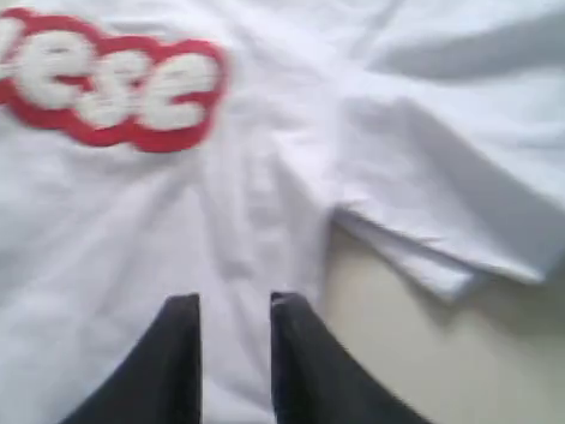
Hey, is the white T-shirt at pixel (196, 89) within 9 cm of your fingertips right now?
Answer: no
